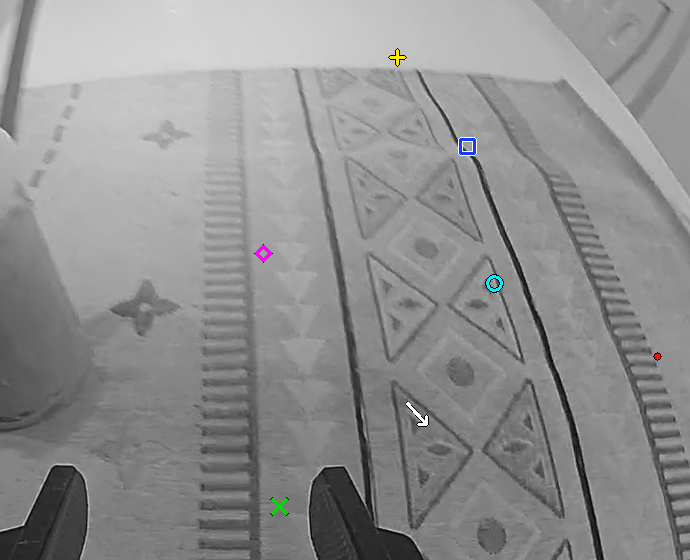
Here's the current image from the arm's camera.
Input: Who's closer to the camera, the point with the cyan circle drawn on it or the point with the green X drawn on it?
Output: The point with the green X drawn on it.
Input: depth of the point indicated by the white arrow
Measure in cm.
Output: Around 31.8 cm.
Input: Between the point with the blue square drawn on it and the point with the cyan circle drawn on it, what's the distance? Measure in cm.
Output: Around 16.6 cm.
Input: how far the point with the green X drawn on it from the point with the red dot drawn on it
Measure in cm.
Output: Around 28.1 cm.
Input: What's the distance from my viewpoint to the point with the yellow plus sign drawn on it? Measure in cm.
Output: Around 61.6 cm.
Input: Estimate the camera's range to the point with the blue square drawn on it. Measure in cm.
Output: Around 50.5 cm.
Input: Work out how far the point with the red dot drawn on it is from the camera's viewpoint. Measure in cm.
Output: Around 36.6 cm.
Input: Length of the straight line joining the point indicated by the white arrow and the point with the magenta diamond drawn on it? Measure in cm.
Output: Around 15.8 cm.
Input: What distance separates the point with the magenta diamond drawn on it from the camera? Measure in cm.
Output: Around 38.6 cm.
